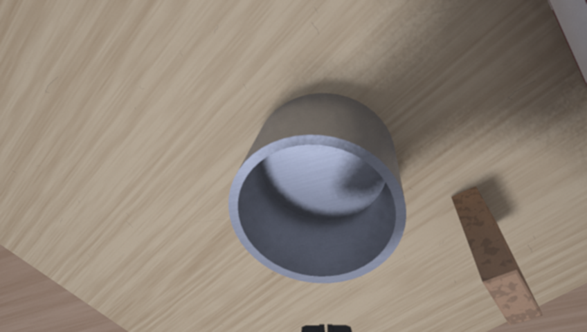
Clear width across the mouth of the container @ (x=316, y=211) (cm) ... 6.1
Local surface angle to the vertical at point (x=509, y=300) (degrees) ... 90
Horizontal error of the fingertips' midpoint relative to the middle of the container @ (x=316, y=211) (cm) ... 2.3
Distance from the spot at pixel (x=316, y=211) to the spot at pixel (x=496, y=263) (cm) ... 8.5
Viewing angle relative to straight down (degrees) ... 29
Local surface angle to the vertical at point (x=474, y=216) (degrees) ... 0
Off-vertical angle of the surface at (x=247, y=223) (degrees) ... 0
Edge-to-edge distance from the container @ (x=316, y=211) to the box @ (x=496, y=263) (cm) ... 3.0
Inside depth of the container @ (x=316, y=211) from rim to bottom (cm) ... 4.1
